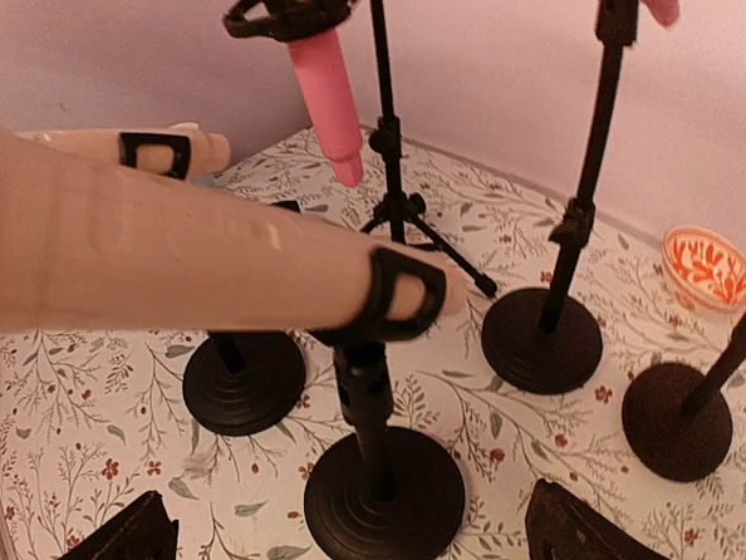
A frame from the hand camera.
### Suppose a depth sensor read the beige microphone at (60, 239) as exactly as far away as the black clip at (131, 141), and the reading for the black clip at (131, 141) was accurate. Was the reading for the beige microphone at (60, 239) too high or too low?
too high

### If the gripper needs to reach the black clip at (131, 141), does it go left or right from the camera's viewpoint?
left

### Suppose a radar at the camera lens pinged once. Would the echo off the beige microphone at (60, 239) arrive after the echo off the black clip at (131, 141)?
no

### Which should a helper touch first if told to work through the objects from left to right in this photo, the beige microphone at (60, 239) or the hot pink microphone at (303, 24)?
the beige microphone

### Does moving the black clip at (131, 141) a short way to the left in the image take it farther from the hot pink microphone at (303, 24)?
yes

